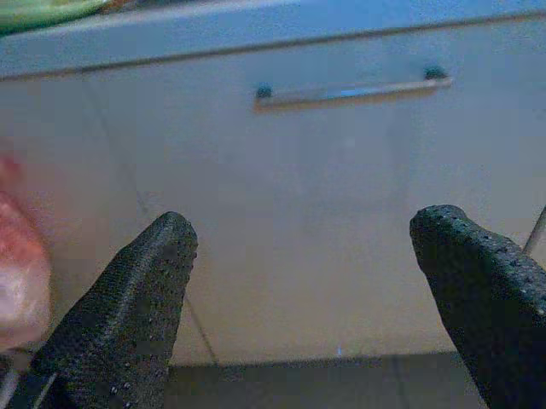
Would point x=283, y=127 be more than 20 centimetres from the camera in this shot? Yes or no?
Yes.

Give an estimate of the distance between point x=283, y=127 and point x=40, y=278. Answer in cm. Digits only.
35.0

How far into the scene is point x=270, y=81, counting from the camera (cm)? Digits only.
35.6

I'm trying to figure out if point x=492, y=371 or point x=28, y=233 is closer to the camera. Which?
point x=492, y=371

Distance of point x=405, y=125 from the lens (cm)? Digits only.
39.2

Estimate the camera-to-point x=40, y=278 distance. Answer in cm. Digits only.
42.3

